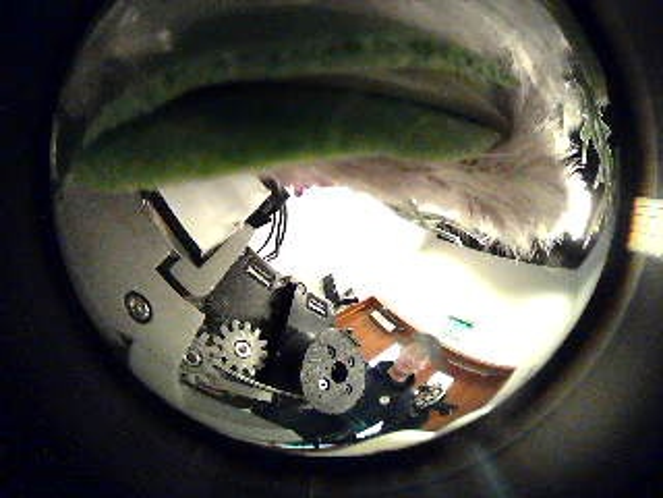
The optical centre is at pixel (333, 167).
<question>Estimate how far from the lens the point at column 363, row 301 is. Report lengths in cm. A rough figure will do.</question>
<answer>121 cm.</answer>
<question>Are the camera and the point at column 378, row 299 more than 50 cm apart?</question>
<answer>Yes.</answer>
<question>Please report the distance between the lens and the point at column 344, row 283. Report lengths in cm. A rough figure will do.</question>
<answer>124 cm.</answer>
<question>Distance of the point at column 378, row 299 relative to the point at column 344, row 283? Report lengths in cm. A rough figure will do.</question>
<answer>42 cm.</answer>
